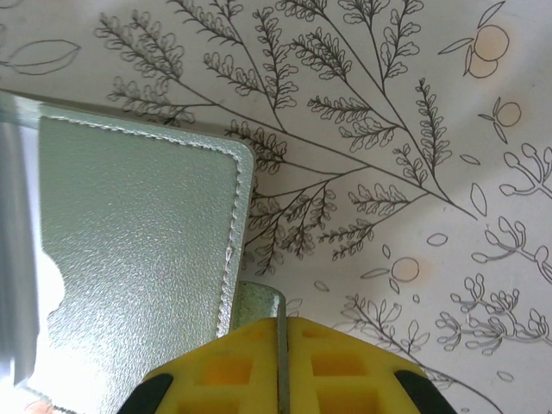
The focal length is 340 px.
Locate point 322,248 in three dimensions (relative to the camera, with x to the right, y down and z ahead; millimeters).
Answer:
(14, 13, 108)

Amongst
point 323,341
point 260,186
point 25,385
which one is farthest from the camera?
point 25,385

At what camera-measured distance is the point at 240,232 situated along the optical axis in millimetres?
100

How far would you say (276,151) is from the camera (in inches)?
3.92

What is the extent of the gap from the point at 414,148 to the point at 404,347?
7.0 cm

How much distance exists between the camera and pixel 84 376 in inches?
4.68

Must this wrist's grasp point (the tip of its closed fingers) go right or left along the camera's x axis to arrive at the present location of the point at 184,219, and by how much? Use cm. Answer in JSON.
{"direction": "left", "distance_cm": 2.9}

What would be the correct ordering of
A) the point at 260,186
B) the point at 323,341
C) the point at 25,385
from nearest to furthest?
the point at 323,341 → the point at 260,186 → the point at 25,385

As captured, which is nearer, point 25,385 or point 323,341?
point 323,341

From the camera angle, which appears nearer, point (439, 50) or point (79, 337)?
point (439, 50)

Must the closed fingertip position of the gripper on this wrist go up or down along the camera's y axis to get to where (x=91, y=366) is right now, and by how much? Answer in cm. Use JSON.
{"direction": "down", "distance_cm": 2.1}

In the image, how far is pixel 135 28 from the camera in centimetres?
9.1

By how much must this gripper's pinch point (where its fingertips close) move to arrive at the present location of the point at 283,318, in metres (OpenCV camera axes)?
(0.000, -0.006, -0.005)

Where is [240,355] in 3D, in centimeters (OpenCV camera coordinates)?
(-0.8, 3.1, 7.1)

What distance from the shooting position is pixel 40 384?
12.3 cm

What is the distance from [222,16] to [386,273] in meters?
0.09

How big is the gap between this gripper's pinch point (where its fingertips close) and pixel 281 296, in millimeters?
20

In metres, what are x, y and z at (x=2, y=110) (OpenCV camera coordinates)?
(-0.080, -0.028, 0.097)

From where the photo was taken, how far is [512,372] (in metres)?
0.12

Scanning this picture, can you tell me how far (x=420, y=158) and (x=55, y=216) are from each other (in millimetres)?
113

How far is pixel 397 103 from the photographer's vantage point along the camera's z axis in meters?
0.10

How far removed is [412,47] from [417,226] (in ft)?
0.17

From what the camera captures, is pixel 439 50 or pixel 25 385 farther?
pixel 25 385

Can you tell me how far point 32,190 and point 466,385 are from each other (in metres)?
0.16

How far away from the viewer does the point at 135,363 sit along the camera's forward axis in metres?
0.12

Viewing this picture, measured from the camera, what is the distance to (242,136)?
0.323ft

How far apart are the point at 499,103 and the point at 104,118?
0.370 feet
